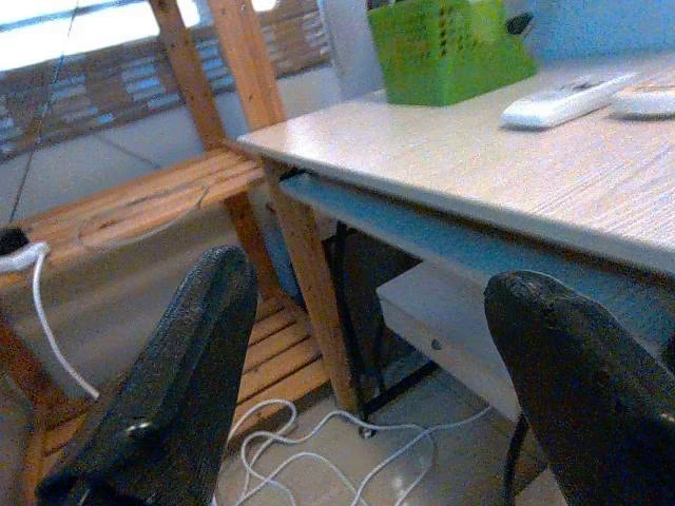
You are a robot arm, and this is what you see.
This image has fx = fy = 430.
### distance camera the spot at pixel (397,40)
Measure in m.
about 0.535m

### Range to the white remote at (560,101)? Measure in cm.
about 34.5cm

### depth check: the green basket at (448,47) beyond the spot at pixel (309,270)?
nope

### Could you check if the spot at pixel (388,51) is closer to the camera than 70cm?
yep

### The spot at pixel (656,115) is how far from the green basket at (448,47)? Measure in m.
about 0.251m

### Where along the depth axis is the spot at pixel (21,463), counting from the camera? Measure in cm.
about 88.2cm

